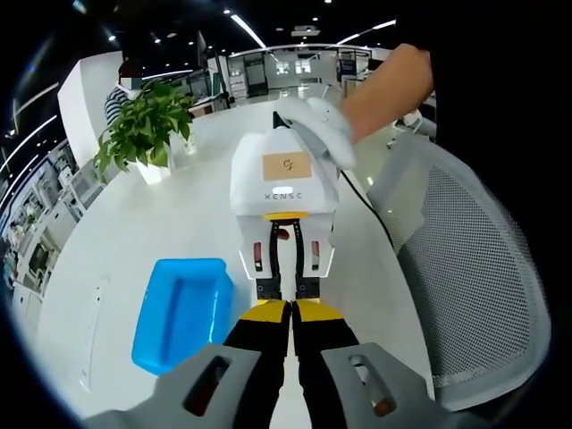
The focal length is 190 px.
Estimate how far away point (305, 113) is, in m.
0.094
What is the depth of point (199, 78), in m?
3.990
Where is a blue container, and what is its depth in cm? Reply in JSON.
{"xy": [188, 301], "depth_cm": 23.2}
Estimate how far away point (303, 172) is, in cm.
9.5
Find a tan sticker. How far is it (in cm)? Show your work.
Pixel: (292, 164)
Opposite edges: (263, 168), (310, 164)
Size in the image = √((310 − 263)² + (168 − 164)²) = 47 px
True size ≈ 2.5 cm
Depth = focal length × true size ÷ size in the image = 190 × 2.5 ÷ 47 = 10.1 cm
